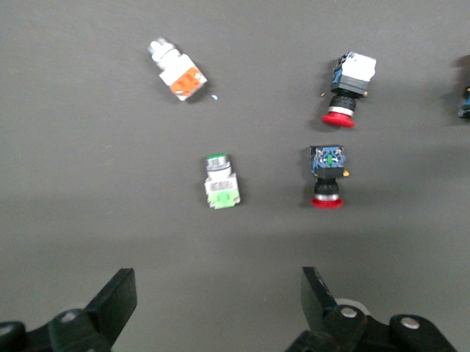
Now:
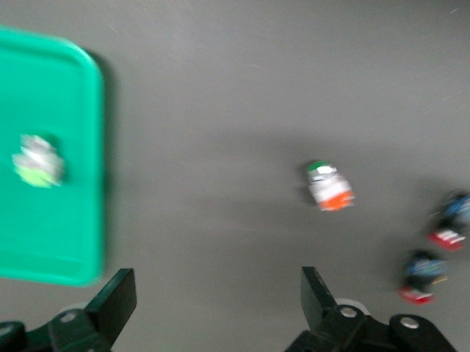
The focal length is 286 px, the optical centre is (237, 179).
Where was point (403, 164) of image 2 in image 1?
[267, 31]
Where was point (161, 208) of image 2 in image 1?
[4, 133]
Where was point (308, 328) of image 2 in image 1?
on the gripper
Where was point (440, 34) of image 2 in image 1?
out of view
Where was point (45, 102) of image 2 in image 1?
out of view
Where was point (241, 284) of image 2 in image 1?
[123, 221]
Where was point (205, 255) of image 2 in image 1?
[70, 188]
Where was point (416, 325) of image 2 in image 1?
on the gripper
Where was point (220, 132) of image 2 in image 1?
[45, 25]
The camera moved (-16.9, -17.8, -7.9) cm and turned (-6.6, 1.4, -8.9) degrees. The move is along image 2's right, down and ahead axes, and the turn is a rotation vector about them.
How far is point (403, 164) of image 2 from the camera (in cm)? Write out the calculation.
In image 1: (267, 31)
Lens distortion: small
Without the rotation = (267, 31) rotated by (6.6, -1.4, 8.9) degrees = (288, -6)
Shift in y = -6 - 164 = -170 px
Pixels from centre = -6 - 179 = -185 px
Depth = (focal length * move down - pixels from centre * move ahead) / shift = (286 * (-17.8) - (-185) * (-7.9)) / (-170) = (-5090.8 - 1461.5) / (-170) = -6552.3 / (-170) = 38.5 cm
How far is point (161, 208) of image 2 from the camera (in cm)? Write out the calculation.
In image 1: (4, 133)
Lens distortion: small
Without the rotation = (4, 133) rotated by (6.6, -1.4, 8.9) degrees = (-3, 59)
Shift in x = -3 - 161 = -164 px
Pixels from centre = -3 - 237 = -240 px
Depth = (focal length * move right - pixels from centre * move ahead) / shift = (286 * (-16.9) - (-240) * (-7.9)) / (-164) = (-4833.4 - 1896) / (-164) = -6729.4 / (-164) = 41.0 cm
